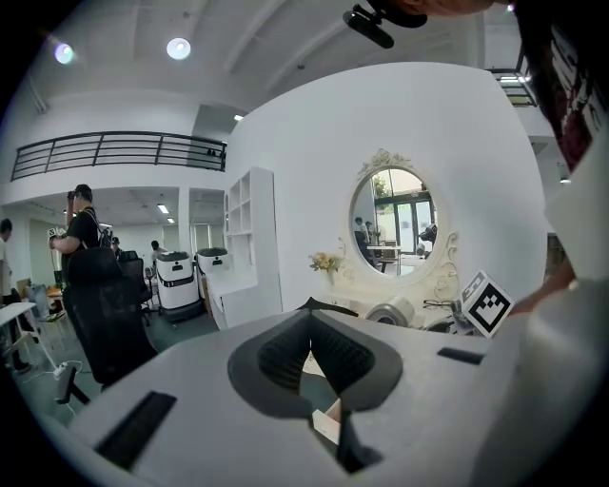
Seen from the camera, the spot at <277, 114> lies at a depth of 130.6 cm.
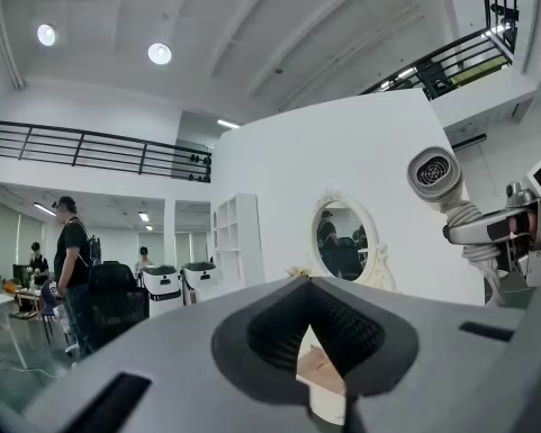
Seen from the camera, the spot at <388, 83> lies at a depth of 215.2 cm.
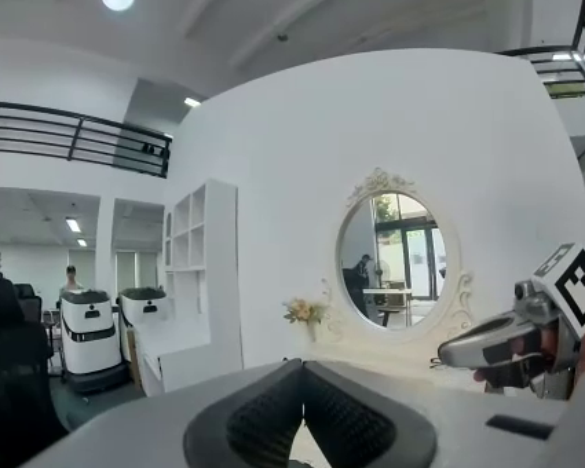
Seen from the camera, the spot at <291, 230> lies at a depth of 114.5 cm.
